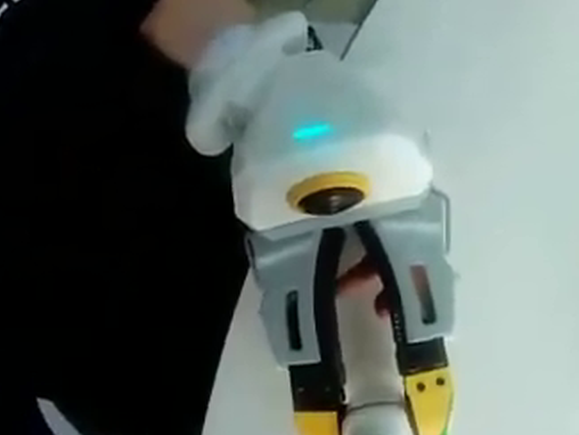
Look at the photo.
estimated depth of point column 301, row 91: 0.112 m
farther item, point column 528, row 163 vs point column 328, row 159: point column 528, row 163
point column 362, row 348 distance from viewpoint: 0.215 m
